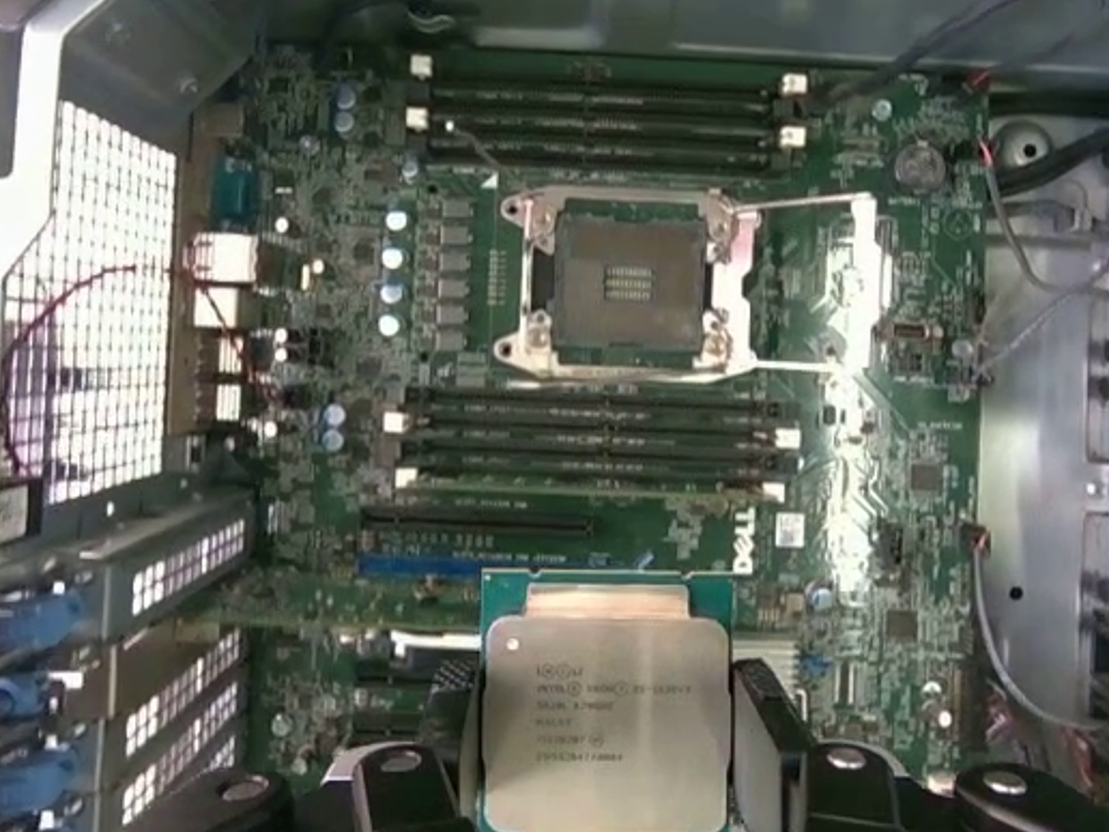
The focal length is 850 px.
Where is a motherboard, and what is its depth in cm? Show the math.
Pixel: (605, 312)
Endpoints: (238, 416), (977, 419)
Size in the image = sqrt((977 - 238)^2 + (419 - 416)^2) = 739 px
Real size ≈ 29.2 cm
Depth = focal length * real size / size in the image = 850 * 29.2 / 739 = 33.6 cm
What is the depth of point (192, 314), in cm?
30.9
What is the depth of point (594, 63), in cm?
33.8
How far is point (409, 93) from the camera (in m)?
0.33
